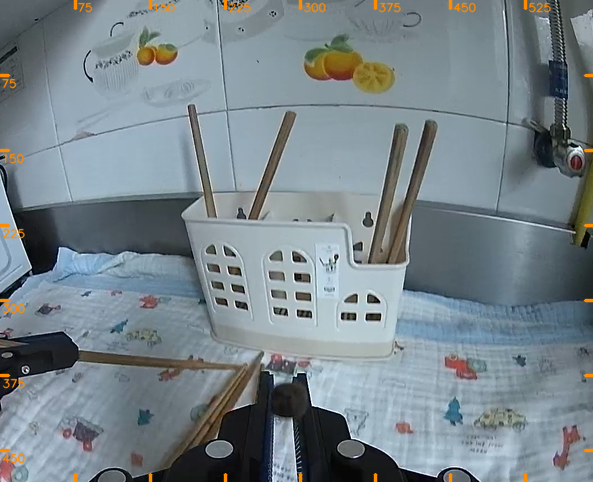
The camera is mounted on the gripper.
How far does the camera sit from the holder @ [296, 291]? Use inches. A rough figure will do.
11
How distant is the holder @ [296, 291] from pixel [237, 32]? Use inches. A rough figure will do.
12
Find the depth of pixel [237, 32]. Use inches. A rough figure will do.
14
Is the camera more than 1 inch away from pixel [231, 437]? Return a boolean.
True
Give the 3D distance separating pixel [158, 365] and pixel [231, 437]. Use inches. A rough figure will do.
11
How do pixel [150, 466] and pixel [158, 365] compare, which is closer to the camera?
pixel [150, 466]
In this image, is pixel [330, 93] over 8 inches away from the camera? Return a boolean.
True
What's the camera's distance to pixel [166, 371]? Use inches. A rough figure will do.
12
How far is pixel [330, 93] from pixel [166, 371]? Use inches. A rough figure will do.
14
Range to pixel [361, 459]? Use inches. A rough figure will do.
3
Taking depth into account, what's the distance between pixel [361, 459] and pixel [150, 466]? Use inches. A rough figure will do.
9
